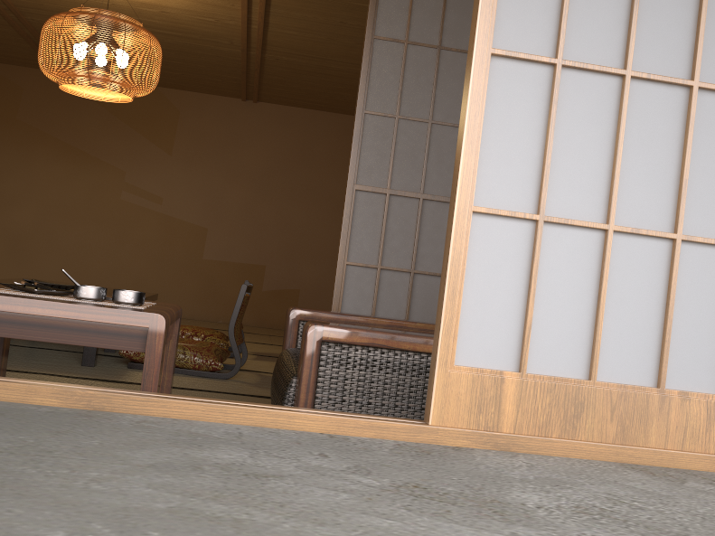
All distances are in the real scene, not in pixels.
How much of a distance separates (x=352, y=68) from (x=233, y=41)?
42.3 inches

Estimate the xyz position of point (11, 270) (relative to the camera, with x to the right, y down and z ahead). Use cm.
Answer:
(-372, 3, 854)

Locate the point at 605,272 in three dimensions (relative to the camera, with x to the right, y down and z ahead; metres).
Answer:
(0.45, 0.01, 1.47)

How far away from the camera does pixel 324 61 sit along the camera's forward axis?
273 inches

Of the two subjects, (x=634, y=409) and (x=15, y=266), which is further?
(x=15, y=266)

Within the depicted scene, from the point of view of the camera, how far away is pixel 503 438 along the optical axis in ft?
4.67

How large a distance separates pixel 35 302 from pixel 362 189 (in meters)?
1.46

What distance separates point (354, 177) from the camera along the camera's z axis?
10.1 ft

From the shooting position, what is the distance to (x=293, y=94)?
835 centimetres

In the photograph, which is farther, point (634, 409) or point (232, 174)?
point (232, 174)

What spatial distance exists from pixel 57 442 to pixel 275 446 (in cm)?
32

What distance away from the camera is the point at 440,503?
39.9 inches

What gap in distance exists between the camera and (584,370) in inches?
128

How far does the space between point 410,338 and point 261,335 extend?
19.7ft

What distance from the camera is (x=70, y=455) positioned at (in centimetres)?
102

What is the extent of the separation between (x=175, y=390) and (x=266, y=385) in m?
0.68

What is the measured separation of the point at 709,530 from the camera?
3.46 feet

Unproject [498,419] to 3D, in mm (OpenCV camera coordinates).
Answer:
(250, 269, 1431)

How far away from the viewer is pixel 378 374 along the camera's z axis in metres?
1.91

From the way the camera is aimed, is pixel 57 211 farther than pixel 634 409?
Yes

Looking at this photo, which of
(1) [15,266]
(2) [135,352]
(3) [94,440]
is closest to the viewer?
(3) [94,440]

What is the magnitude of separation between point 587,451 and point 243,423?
61cm

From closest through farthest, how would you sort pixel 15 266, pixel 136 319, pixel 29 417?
pixel 29 417 → pixel 136 319 → pixel 15 266
